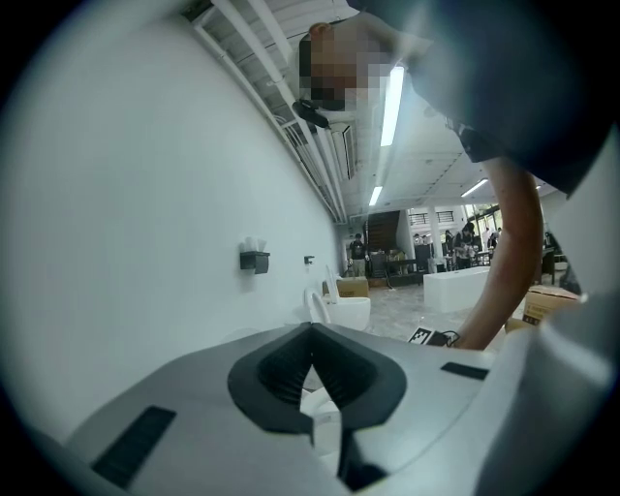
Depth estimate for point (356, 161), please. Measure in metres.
2.76
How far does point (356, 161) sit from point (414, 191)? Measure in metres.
2.50
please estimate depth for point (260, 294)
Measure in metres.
0.98
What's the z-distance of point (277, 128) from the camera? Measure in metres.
1.47
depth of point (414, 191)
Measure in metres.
3.78
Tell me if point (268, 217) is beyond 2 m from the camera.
no
